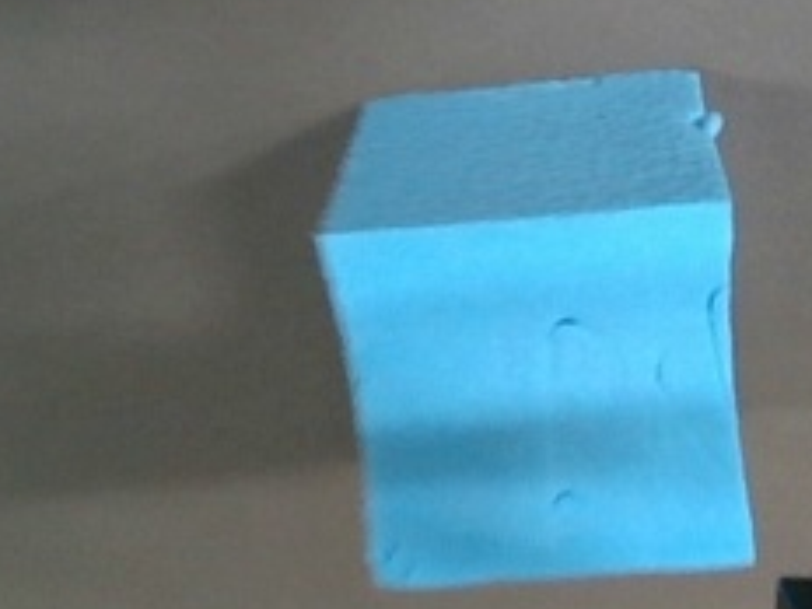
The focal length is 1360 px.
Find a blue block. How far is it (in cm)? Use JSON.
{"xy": [526, 243], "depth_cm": 17.7}
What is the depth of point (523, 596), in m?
0.270
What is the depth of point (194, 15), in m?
0.233
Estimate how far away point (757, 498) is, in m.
0.258
